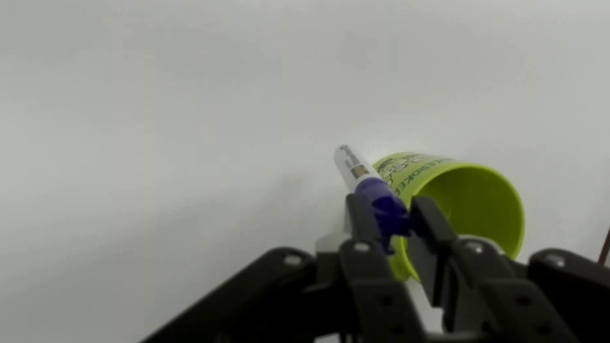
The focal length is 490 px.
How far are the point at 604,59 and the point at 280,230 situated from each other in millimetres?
315

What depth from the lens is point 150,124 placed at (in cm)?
34.7

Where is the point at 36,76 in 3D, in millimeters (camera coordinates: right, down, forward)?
(-180, -64, 327)

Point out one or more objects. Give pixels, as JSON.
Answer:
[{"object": "marker", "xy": [352, 164]}]

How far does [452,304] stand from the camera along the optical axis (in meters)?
0.126

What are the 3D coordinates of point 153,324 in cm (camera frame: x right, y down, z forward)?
(-11.4, 11.5, 36.6)

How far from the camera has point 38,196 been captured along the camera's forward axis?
0.337m

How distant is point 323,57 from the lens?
1.203 feet

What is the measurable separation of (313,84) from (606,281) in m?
0.279

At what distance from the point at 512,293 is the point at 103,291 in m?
0.323

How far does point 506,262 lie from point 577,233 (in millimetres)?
368

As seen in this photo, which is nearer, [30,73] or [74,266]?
[30,73]

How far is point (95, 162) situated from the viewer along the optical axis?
342 millimetres

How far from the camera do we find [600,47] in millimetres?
416

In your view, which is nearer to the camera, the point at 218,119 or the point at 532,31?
the point at 218,119

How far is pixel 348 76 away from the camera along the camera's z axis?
1.224 feet

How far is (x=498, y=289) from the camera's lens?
0.335 ft

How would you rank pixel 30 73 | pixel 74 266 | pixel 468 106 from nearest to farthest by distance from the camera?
1. pixel 30 73
2. pixel 74 266
3. pixel 468 106
